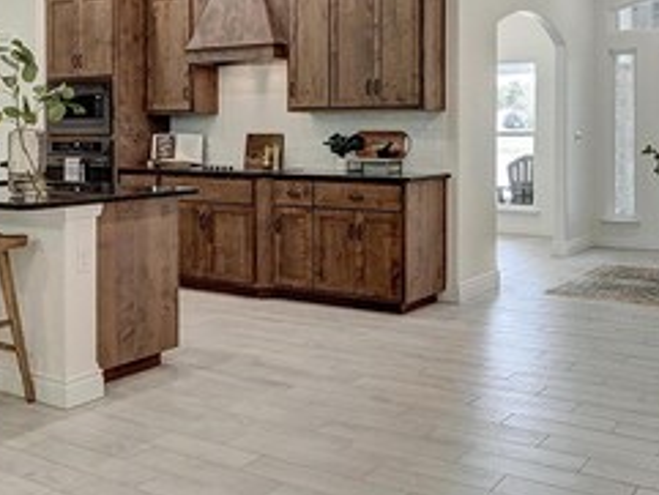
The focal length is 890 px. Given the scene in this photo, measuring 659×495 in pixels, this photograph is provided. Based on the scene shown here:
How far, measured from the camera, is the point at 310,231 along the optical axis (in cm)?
628

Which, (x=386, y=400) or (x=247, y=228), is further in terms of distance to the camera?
(x=247, y=228)

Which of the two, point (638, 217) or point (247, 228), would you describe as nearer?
point (247, 228)

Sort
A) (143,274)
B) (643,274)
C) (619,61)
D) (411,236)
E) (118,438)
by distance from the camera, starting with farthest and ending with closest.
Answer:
(619,61) > (643,274) > (411,236) > (143,274) > (118,438)

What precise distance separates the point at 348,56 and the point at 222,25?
1.08 m

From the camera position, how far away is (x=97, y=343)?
13.9ft

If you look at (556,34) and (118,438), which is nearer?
(118,438)

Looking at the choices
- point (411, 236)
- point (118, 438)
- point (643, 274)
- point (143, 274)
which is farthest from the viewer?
point (643, 274)

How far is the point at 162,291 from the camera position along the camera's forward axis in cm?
463

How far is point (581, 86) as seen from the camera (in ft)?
29.5

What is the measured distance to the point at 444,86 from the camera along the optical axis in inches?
245

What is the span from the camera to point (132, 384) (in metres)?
4.36

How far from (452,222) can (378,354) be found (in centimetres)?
172

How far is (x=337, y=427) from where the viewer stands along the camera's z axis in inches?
148

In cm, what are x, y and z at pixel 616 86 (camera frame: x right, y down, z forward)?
(303, -172, 929)

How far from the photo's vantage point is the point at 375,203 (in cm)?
596

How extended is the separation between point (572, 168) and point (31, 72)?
6.20m

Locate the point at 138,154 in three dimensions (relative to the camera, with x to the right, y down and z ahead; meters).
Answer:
(-1.62, -0.80, 7.40)

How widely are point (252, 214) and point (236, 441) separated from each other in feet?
10.1

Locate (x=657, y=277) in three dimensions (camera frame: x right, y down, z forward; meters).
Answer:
(2.70, 0.22, 7.45)

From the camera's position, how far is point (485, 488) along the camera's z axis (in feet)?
10.4

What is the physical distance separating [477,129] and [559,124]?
2.65 metres

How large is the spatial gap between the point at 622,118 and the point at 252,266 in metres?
4.88
